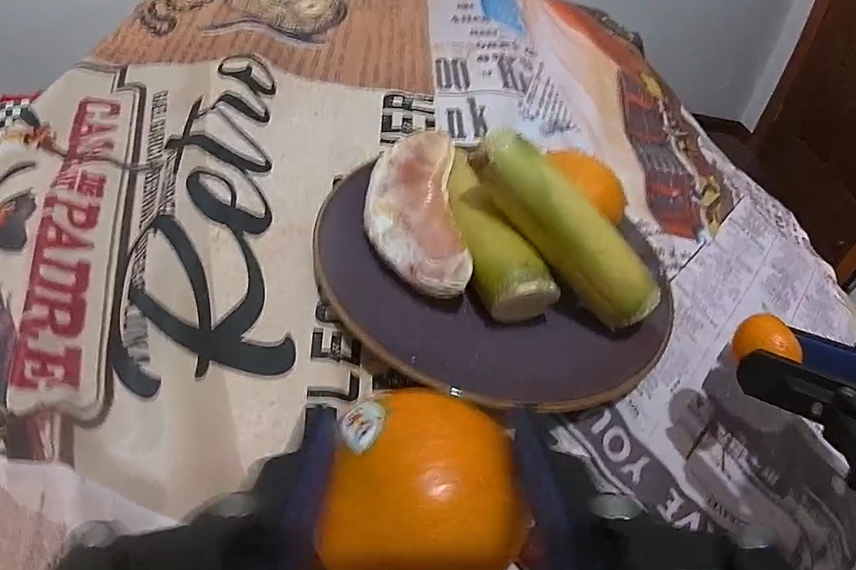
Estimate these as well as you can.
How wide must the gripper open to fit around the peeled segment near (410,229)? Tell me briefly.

About 4.4 cm across.

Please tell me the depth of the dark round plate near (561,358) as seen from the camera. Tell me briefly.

Estimated at 21.7 cm.

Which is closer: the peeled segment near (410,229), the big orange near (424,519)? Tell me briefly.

The big orange, I think.

